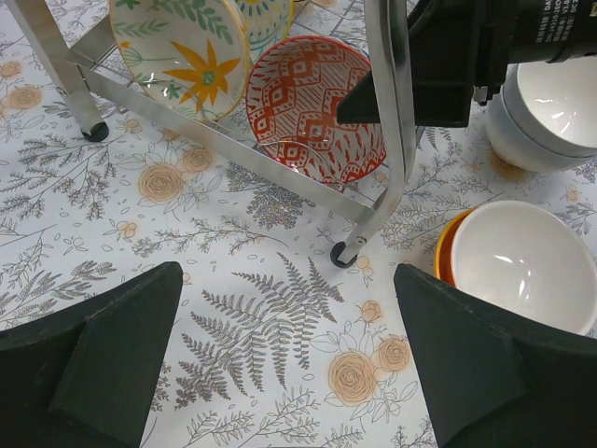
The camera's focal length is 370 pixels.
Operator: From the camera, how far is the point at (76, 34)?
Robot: Somewhere near 38.6 cm.
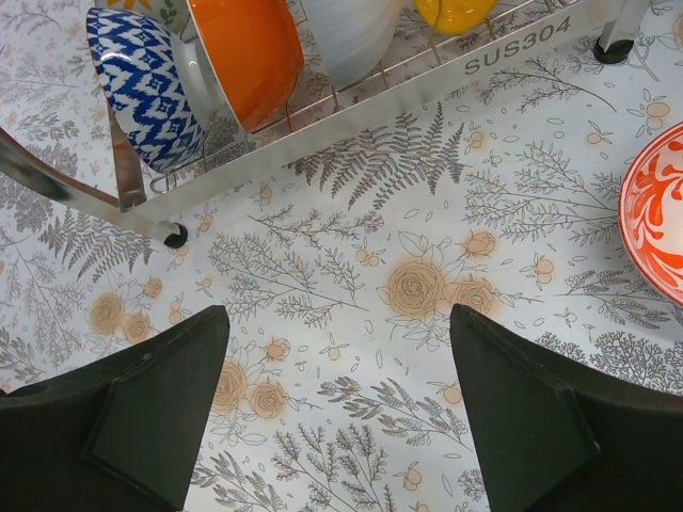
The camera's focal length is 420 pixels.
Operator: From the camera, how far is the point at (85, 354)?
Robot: Somewhere near 39.0 cm.
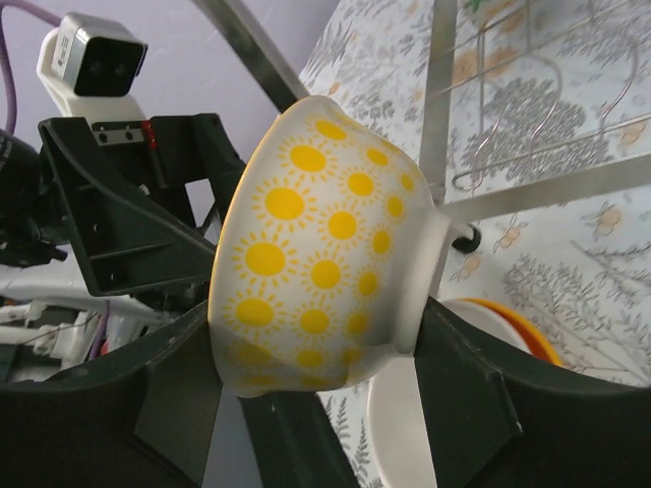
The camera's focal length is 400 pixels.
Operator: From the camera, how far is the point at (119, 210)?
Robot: Somewhere near 21.9 cm.
